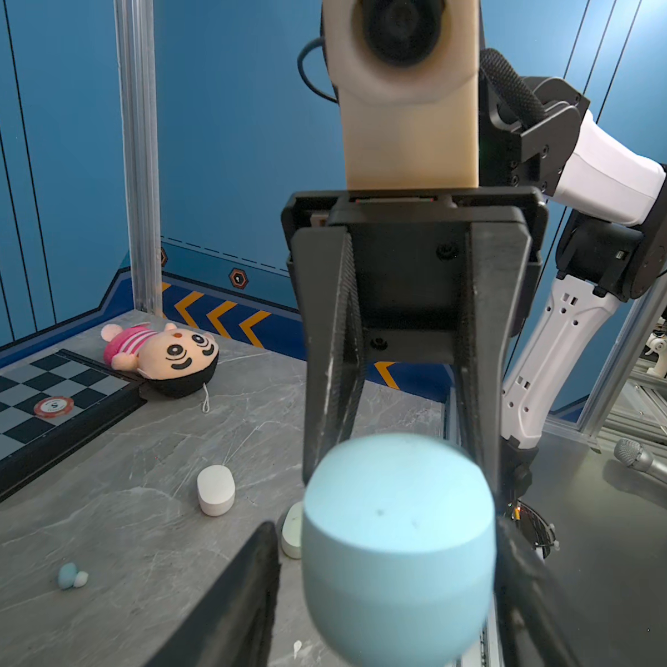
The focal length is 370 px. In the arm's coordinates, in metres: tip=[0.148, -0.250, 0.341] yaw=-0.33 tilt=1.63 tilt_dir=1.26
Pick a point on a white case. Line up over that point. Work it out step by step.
White case: at (215, 489)
Spot straight below the gripper: (382, 542)
Error right in the picture ≈ -0.144 m
Error up in the picture ≈ 0.281 m
Picture right, in the arm's axes = (cos(yaw), sin(yaw)) = (cos(-0.33), sin(-0.33)) = (0.946, -0.324)
Picture up, in the arm's axes = (-sin(yaw), cos(yaw)) = (0.324, 0.946)
Move = error right * picture right + error up * picture up = -0.144 * (0.946, -0.324) + 0.281 * (0.324, 0.946) = (-0.045, 0.312) m
New position = tip + move = (0.148, -0.250) + (-0.045, 0.312) = (0.103, 0.062) m
Length of the move = sqrt((-0.045)^2 + 0.312^2) = 0.315 m
Lined up to begin with (within 0.02 m)? 0.315 >= 0.02, so no
